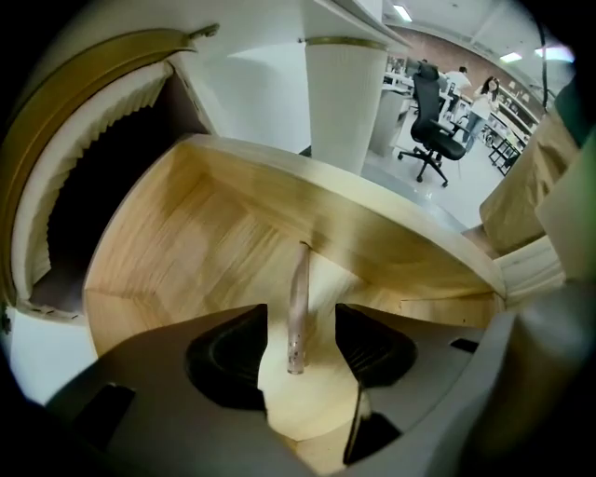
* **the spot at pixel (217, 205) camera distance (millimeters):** 177
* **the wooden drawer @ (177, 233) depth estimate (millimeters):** 150
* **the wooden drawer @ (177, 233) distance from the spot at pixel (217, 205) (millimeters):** 66
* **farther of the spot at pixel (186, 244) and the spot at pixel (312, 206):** spot at pixel (186, 244)
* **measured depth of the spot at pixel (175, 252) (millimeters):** 155
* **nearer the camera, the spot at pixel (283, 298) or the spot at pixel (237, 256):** spot at pixel (283, 298)
